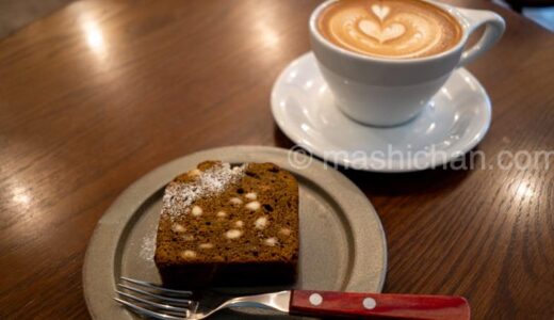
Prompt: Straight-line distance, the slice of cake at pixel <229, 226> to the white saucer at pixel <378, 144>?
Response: Approximately 12.9 cm.

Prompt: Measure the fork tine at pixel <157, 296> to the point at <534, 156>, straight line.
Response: Approximately 25.9 cm.

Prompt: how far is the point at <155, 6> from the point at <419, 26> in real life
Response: About 25.2 cm, straight-line.

